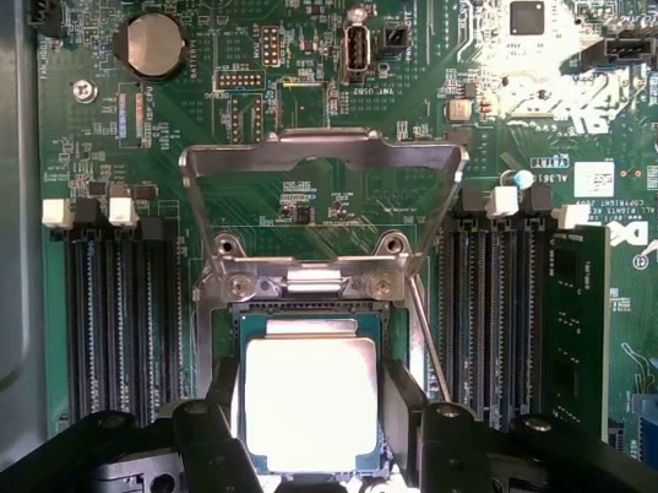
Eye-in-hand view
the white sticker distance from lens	159mm
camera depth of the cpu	156mm
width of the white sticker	14mm
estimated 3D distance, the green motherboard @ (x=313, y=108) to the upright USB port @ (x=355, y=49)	24mm
